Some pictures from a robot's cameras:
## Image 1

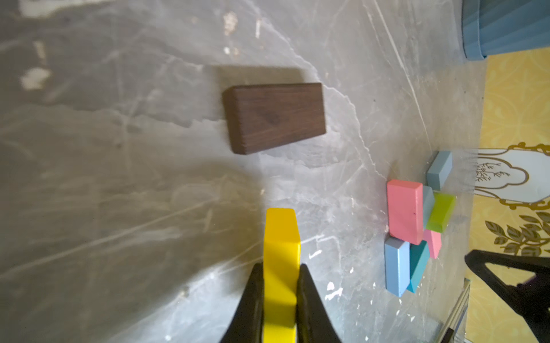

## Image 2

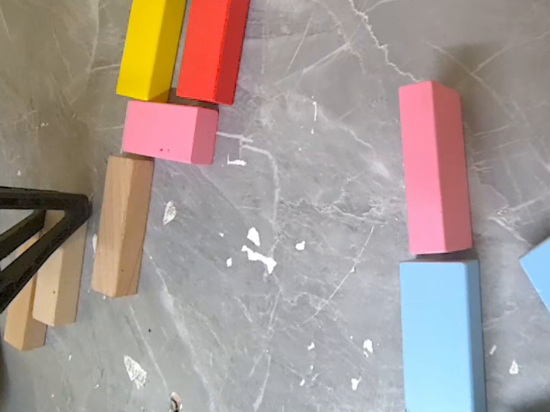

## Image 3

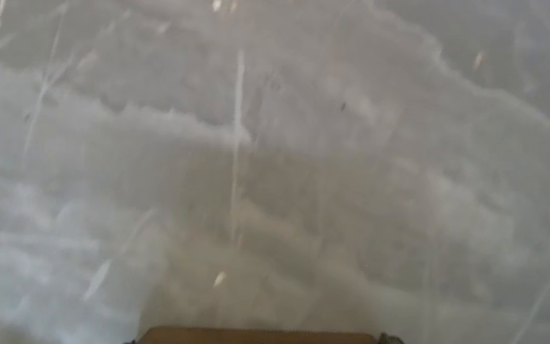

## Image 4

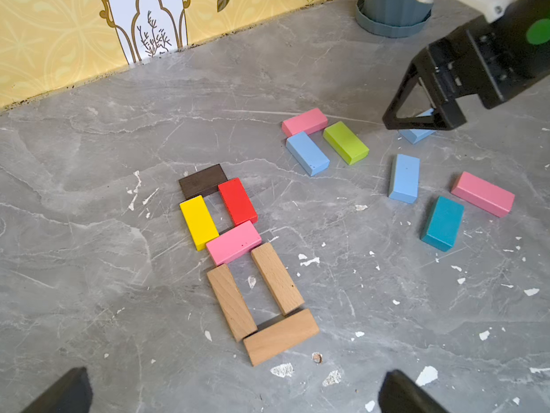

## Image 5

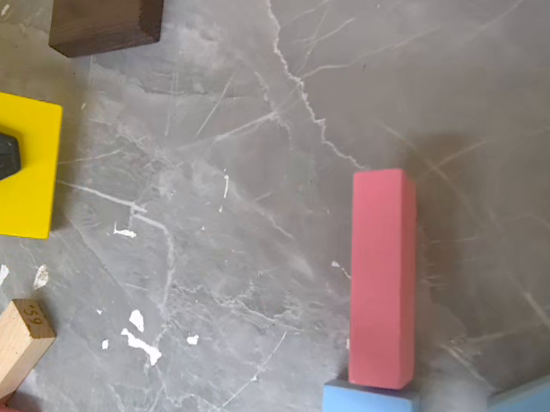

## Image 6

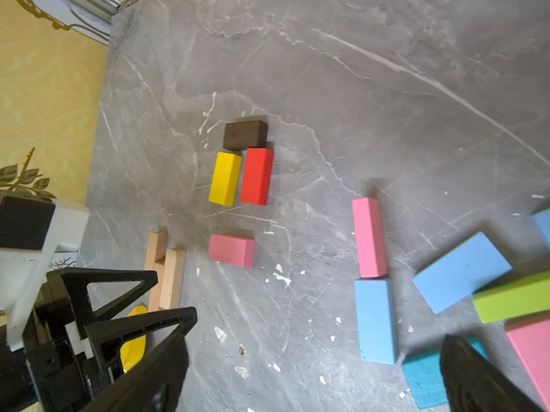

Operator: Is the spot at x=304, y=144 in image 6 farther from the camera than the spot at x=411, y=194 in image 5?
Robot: Yes
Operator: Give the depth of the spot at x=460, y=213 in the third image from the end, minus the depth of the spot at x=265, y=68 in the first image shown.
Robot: 280 millimetres
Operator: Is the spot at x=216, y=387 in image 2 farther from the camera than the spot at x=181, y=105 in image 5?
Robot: Yes
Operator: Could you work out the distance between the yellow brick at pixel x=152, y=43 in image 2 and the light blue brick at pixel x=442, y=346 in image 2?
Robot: About 224 millimetres
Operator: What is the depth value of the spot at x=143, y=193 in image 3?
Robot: About 94 millimetres
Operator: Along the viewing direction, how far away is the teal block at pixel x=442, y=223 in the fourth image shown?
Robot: About 379 millimetres
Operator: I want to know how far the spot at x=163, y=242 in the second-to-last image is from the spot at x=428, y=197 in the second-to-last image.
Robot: About 110 millimetres
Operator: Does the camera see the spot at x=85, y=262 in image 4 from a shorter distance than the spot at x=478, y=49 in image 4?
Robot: No
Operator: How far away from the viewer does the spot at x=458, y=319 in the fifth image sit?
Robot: About 161 millimetres
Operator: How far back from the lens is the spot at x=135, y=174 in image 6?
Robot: About 498 millimetres
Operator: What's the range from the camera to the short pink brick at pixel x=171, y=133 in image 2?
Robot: About 299 millimetres
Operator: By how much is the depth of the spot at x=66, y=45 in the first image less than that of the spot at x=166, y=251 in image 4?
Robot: 279 millimetres
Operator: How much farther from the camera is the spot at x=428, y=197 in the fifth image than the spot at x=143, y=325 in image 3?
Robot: 79 millimetres
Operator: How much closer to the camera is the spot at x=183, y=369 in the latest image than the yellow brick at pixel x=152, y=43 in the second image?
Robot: 208 millimetres
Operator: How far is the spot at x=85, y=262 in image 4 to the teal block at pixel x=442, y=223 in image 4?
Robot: About 423 millimetres
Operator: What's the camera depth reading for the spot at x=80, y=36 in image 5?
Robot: About 230 millimetres
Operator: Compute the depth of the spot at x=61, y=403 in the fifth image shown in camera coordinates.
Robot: About 216 millimetres
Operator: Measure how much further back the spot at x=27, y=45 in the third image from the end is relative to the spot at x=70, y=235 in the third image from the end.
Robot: About 82 millimetres
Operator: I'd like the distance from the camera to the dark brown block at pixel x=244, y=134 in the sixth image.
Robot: About 325 millimetres
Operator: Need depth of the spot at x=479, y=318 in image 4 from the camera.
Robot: About 342 millimetres
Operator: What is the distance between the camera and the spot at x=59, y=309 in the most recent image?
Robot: About 205 millimetres
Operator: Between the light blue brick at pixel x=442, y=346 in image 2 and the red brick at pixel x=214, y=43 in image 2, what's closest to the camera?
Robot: The light blue brick
